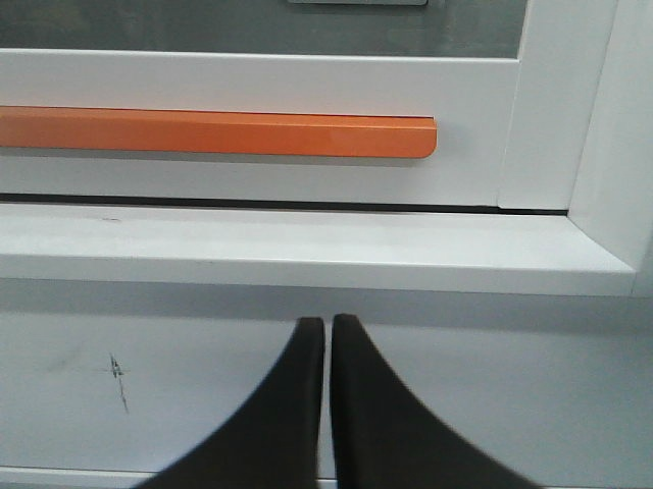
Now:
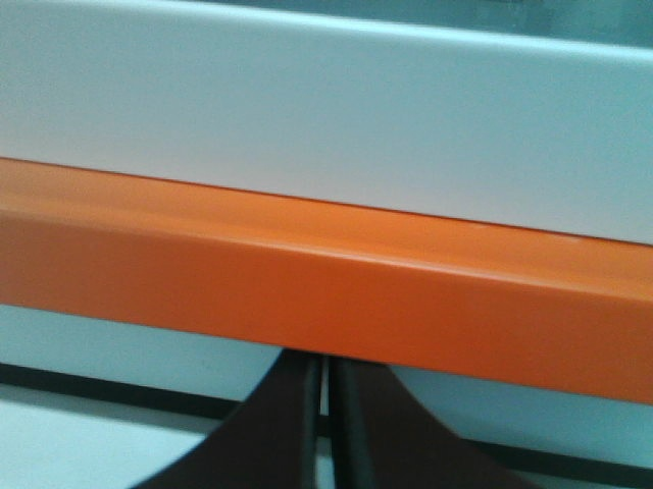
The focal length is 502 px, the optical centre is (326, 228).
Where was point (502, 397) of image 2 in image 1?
[336, 172]
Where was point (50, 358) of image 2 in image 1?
[166, 182]
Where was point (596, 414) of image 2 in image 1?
[367, 174]
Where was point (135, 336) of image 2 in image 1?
[201, 167]
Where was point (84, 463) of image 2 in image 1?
[186, 216]
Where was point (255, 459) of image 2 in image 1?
on the gripper
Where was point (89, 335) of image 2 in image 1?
[183, 169]
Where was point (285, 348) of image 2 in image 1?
on the gripper
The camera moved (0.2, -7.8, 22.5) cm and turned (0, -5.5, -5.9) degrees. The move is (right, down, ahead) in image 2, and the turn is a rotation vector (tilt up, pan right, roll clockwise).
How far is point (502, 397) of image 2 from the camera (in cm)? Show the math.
In image 1: (336, 172)
Lens distortion: small
Without the rotation = (336, 172) rotated by (0, 5.5, 5.9) degrees = (390, 175)
Disparity in y = 175 - 397 = -222 px
Pixels from centre = 175 - 228 = -53 px
Depth = (focal length * move down - pixels from centre * move ahead) / disparity = (502 * (-7.8) - (-53) * 22.5) / (-222) = (-3915.6 - (-1192.5)) / (-222) = -2723.1 / (-222) = 12.3 cm
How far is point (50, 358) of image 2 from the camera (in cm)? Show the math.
In image 1: (166, 182)
Lens distortion: small
Without the rotation = (166, 182) rotated by (0, 5.5, 5.9) degrees = (223, 170)
Disparity in y = 170 - 358 = -188 px
Pixels from centre = 170 - 228 = -58 px
Depth = (focal length * move down - pixels from centre * move ahead) / disparity = (502 * (-7.8) - (-58) * 22.5) / (-188) = (-3915.6 - (-1305)) / (-188) = -2610.6 / (-188) = 13.9 cm
